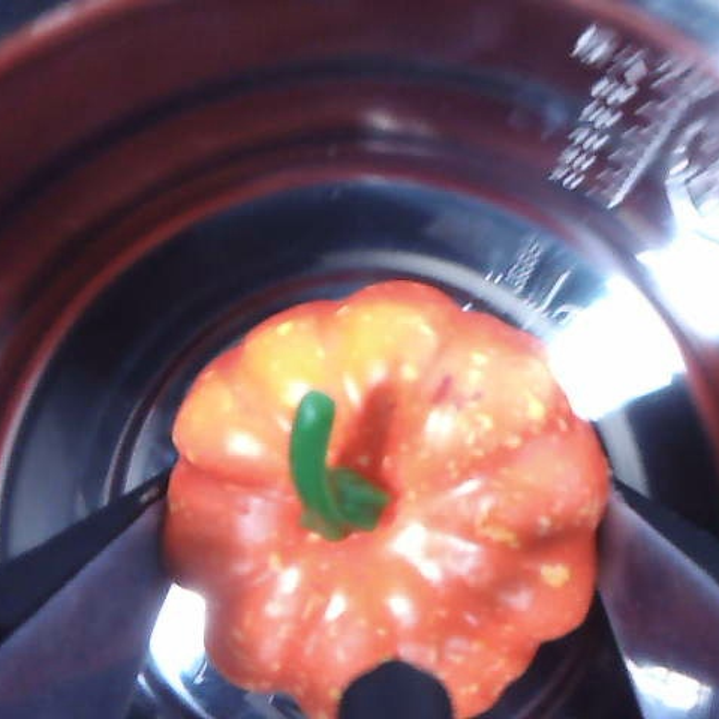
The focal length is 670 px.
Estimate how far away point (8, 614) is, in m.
0.082
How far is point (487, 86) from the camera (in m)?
0.141
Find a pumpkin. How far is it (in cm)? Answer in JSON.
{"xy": [403, 510], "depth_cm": 11.0}
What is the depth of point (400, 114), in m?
0.151
